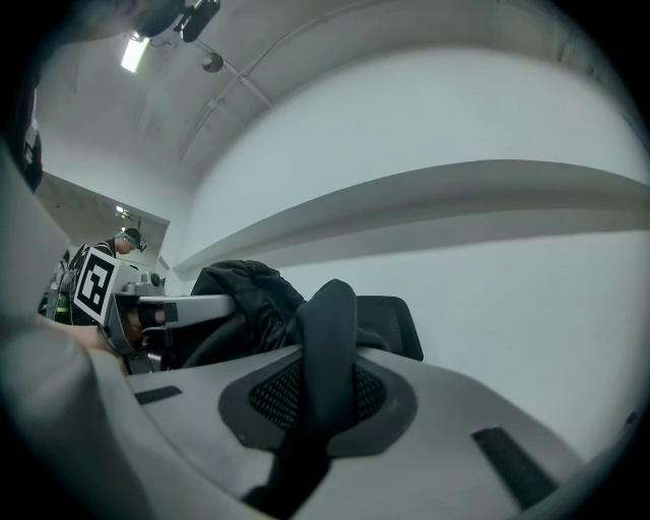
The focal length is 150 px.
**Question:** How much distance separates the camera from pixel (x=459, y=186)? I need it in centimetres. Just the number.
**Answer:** 30

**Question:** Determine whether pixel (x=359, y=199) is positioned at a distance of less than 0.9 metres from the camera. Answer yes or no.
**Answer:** Yes

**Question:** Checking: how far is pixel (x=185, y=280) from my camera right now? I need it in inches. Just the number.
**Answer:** 48

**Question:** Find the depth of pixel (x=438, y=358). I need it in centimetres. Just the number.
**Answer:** 29

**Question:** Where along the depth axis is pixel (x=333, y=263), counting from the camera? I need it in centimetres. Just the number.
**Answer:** 51

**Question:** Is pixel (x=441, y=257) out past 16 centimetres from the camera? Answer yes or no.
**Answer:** Yes

